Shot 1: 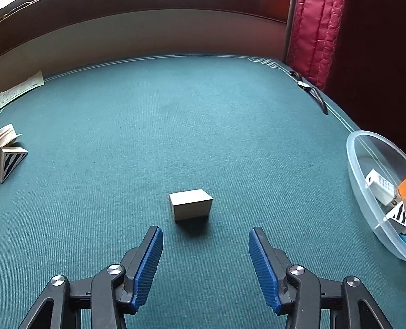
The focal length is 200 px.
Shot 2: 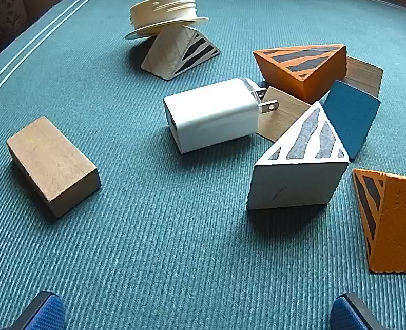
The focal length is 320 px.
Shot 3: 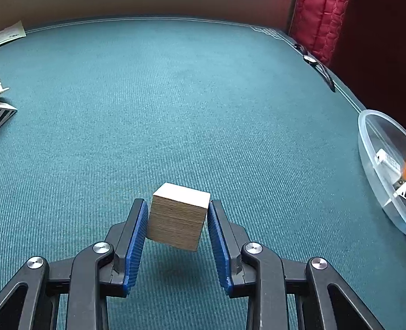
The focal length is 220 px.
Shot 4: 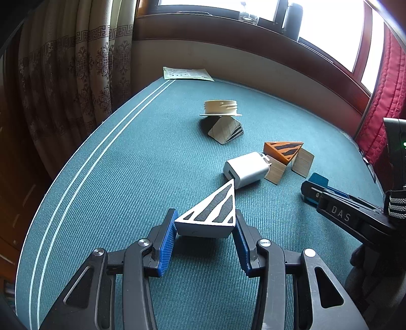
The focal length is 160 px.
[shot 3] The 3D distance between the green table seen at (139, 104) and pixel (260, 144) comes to 13.2 centimetres.
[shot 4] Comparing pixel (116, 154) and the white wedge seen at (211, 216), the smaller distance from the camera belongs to the white wedge seen at (211, 216).
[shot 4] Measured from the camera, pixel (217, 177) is 17.1 centimetres away.
